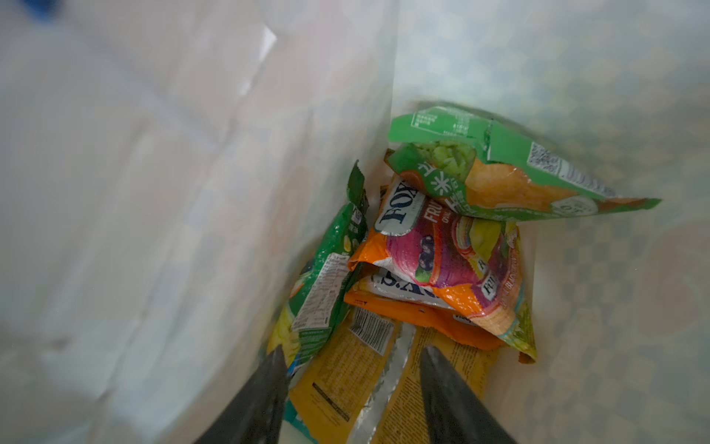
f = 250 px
In gripper coordinates, the offset from the fingertips to the green packet at [469, 161] is seven centimetres right, five centimetres up and eight centimetres forward.
